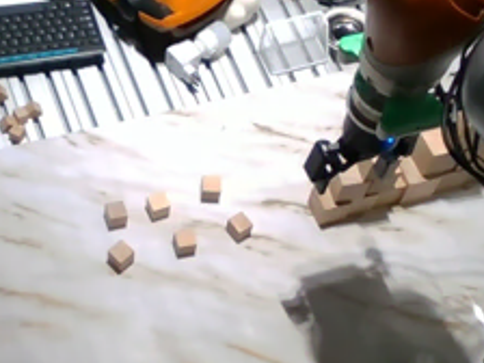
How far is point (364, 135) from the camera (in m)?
1.197
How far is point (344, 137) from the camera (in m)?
1.233
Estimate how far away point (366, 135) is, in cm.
119.6
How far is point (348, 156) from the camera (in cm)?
125.6
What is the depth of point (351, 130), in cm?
121.2
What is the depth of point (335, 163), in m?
1.270
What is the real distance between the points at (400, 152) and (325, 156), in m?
0.133
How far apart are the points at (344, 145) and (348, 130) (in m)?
0.025
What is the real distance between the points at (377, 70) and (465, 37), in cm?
11.3
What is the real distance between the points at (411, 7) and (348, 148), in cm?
28.8
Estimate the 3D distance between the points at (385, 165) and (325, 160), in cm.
12.4
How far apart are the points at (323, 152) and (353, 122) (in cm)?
5.6
